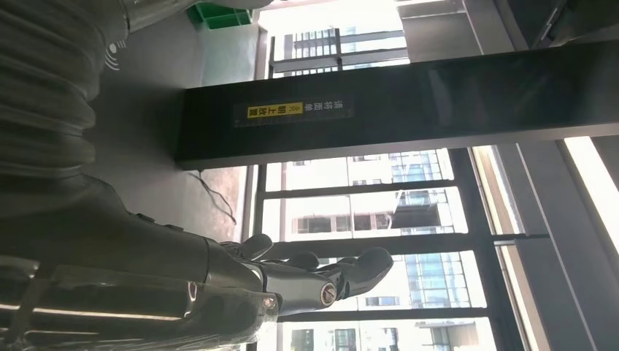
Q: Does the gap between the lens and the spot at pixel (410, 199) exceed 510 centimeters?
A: No.
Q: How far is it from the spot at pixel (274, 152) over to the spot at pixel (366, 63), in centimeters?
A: 373.4
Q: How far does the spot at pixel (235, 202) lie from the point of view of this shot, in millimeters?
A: 866
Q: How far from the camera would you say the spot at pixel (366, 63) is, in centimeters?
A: 386.9
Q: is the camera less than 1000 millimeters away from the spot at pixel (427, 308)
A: No.
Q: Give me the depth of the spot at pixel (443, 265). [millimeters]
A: 3013
